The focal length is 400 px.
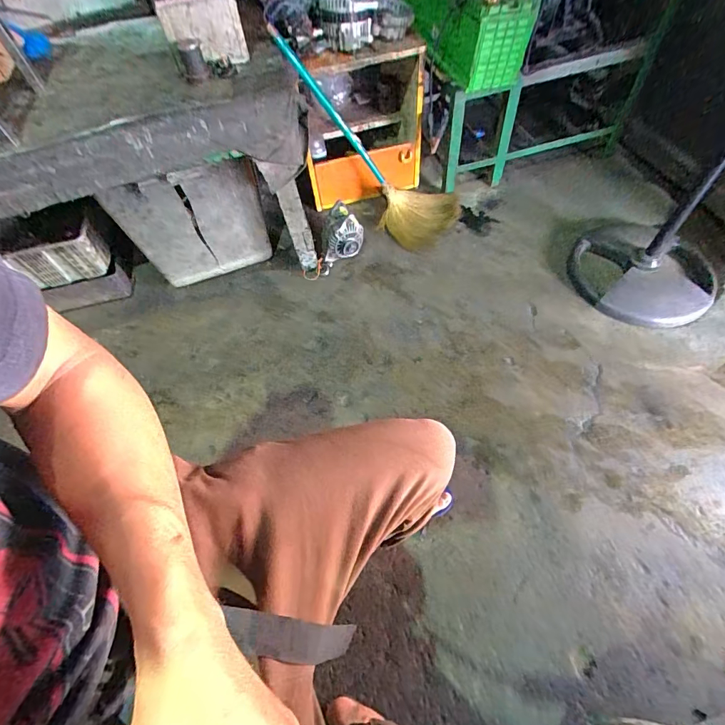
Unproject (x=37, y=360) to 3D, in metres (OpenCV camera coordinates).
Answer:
(-0.207, -0.002, 0.255)

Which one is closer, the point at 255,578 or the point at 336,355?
the point at 255,578

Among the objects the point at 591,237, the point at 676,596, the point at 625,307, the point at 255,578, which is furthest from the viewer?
the point at 591,237

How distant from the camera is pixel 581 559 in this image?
2.919 ft

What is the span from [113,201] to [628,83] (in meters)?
1.719

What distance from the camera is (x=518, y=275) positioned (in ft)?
4.448

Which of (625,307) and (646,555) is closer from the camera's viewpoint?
(646,555)

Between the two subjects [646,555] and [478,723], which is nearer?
[478,723]

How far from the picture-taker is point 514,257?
1.405 meters

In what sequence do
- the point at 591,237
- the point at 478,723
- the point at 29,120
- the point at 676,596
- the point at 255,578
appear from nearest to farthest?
1. the point at 255,578
2. the point at 478,723
3. the point at 676,596
4. the point at 29,120
5. the point at 591,237

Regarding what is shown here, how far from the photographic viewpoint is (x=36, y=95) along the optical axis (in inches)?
42.95

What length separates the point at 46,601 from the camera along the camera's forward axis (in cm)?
26.2

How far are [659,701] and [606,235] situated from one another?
1260mm

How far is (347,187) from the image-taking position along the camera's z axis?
5.156 ft

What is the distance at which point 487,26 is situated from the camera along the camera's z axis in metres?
1.075

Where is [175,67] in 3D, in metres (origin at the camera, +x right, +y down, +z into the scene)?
(-0.484, -0.762, 1.037)

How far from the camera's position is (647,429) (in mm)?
1038

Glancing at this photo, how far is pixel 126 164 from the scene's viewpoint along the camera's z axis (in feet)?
3.224

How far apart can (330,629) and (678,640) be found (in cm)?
84.2

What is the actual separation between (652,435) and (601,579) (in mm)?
396

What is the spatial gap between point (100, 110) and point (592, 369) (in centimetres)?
150.7

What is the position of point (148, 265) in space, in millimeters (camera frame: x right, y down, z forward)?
(-768, -346, 1438)

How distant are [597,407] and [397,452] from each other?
842mm
